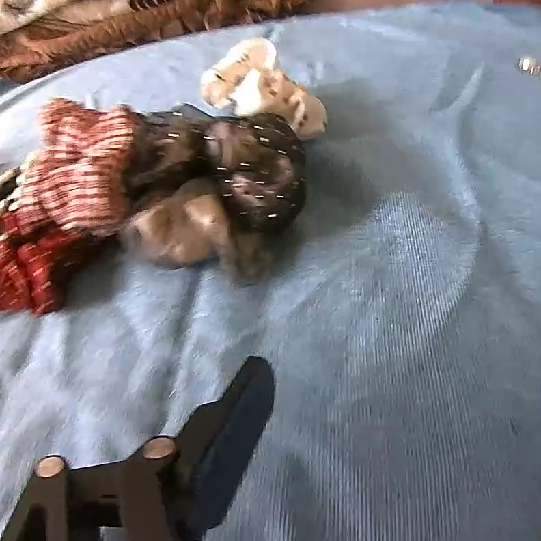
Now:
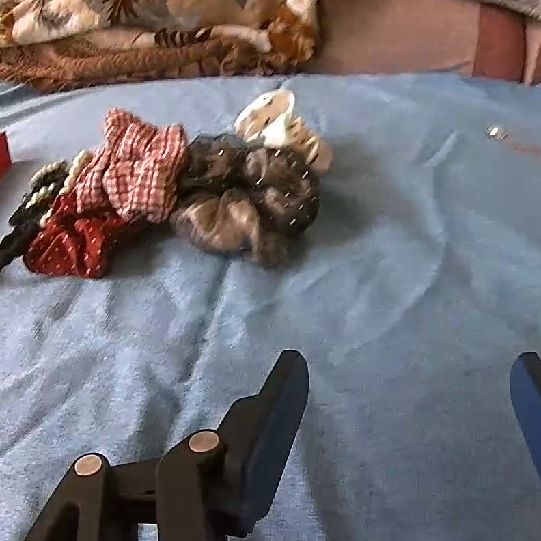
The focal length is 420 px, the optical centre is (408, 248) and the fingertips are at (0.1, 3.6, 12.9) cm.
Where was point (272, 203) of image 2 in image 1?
[243, 195]
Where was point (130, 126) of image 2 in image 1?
[66, 120]
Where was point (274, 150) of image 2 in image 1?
[243, 121]
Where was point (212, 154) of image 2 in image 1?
[163, 137]
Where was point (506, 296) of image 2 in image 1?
out of view
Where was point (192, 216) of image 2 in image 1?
[143, 226]
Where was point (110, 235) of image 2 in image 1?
[58, 258]
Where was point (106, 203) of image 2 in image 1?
[49, 219]
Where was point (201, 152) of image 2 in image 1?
[152, 137]
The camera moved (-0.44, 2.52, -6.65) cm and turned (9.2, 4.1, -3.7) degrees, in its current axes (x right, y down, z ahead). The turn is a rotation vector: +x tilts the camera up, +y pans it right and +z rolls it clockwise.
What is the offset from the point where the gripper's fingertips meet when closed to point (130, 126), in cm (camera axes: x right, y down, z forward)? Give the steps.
In image 1: (66, 120)
Lens distortion: too large to triangulate
Estimated depth ≈ 22.0 cm
Right of the camera ≈ -18.0 cm
Down from the camera ≈ -7.9 cm
From the fingertips = (right, down, depth) − fingertips = (-18.0, -7.9, 22.0) − (0.1, 3.6, 12.9) = (-18.1, -11.5, 9.1) cm
Between the fingers? no
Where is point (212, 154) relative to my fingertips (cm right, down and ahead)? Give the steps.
In image 1: (163, 137)
Lens distortion: too large to triangulate
Estimated depth ≈ 23.8 cm
Right of the camera ≈ -12.3 cm
Down from the camera ≈ -6.0 cm
From the fingertips = (right, down, depth) − fingertips = (-12.3, -6.0, 23.8) − (0.1, 3.6, 12.9) = (-12.4, -9.6, 10.9) cm
Between the fingers? no
